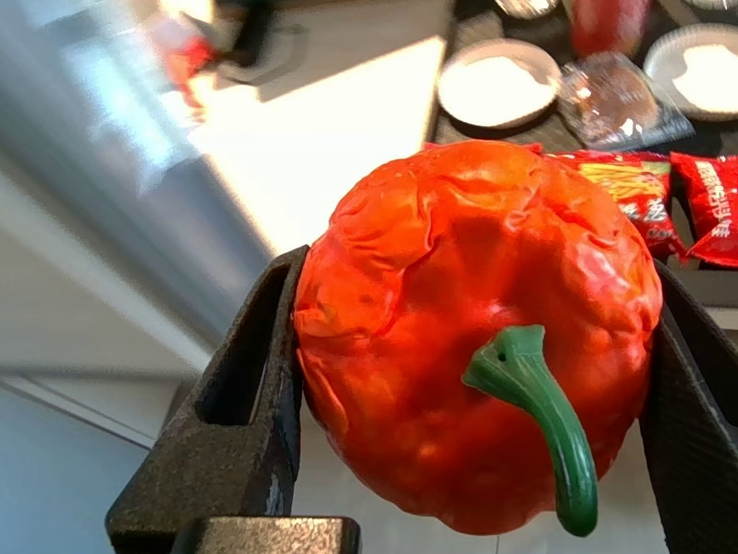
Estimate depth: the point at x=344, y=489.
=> That's 118.5 cm.
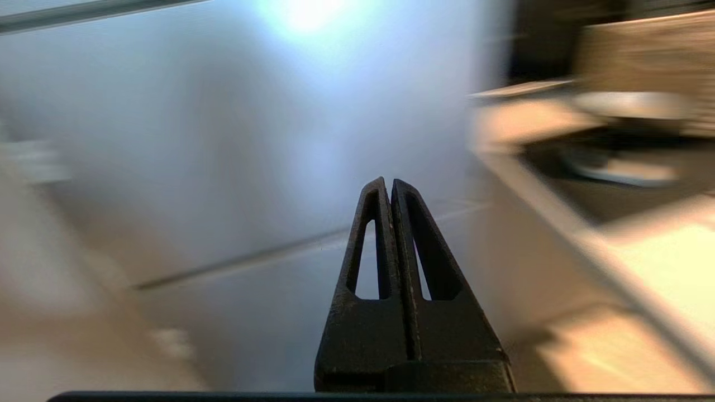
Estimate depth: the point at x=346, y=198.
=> That's 61.3 cm.
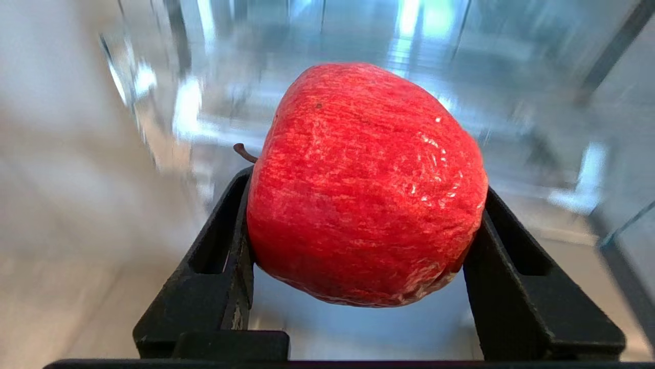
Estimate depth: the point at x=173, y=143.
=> That's 58.0 cm.
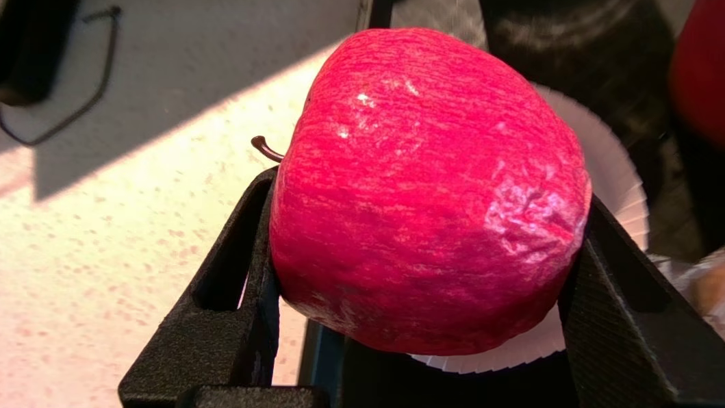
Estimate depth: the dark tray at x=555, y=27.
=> That's 19.5 cm.
